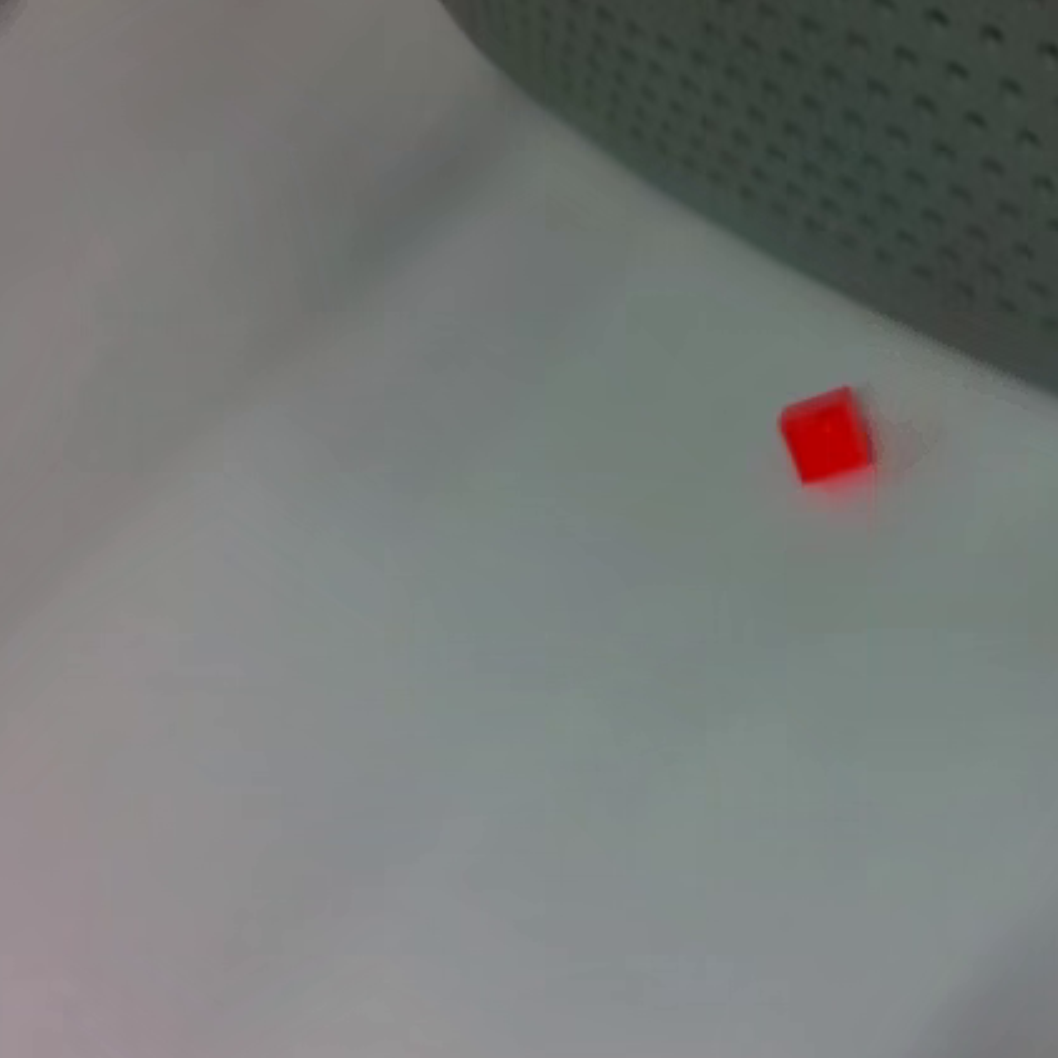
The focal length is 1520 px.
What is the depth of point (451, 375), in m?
0.397
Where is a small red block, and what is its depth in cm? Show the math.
Pixel: (825, 436)
Endpoints: (790, 449), (867, 424)
Size in pixels = sqrt((867 - 790)^2 + (449 - 424)^2) = 81 px
Physical size ≈ 1.7 cm
Depth = focal length * physical size / size in pixels = 1520 * 1.7 / 81 = 31.9 cm
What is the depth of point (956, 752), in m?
0.288
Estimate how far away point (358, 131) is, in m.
0.464
